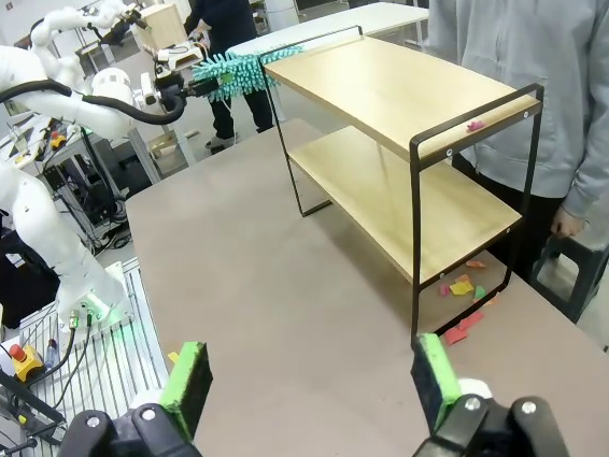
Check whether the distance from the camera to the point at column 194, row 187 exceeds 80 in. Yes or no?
No.
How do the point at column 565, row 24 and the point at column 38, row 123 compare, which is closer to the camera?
point at column 565, row 24
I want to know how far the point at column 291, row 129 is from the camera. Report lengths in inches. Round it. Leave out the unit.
45
